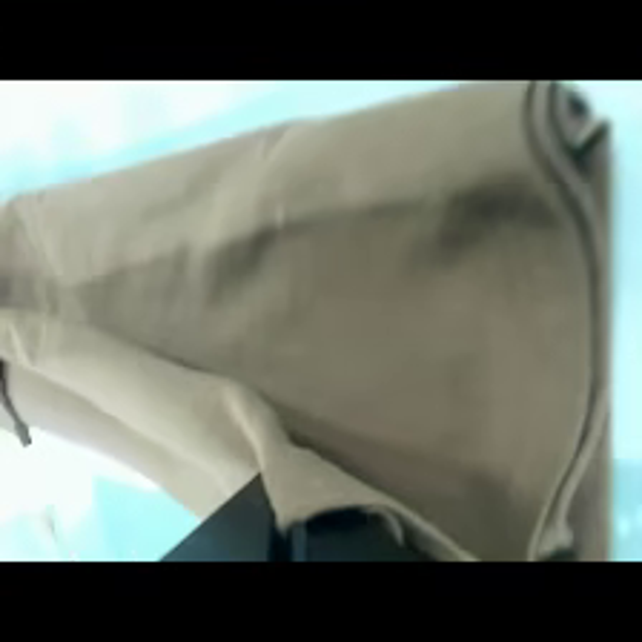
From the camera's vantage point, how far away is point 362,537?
13.9cm
